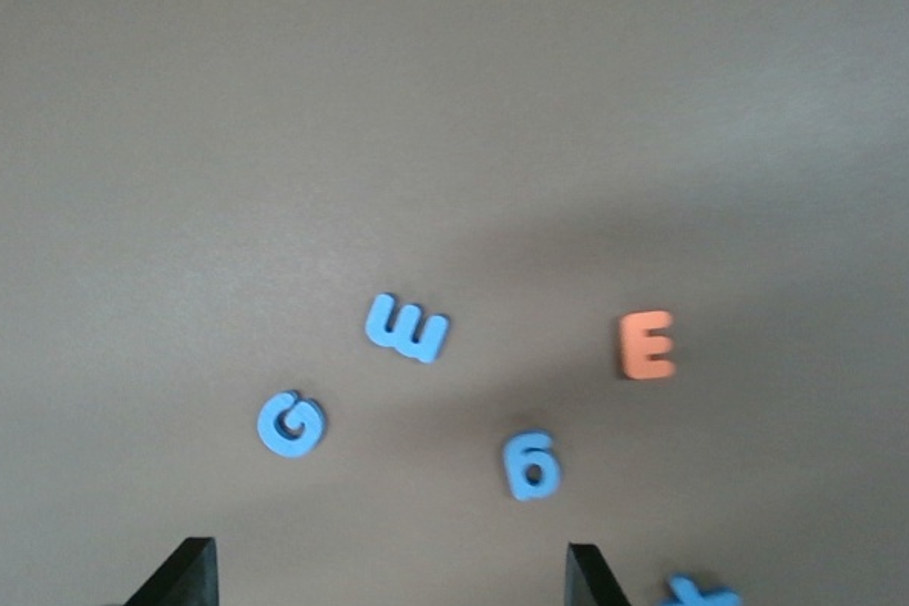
The small blue letter at (290, 424) lies ahead of the gripper tips, along the gripper axis, by 14 centimetres.
Relative to where the gripper currently aims, the small blue letter at (290, 424) lies 6 centimetres left and 1 centimetre up.
Ignoring sideways offset, the blue m-shaped letter at (399, 333) is ahead of the fingertips along the gripper's pointing direction by 13 centimetres.
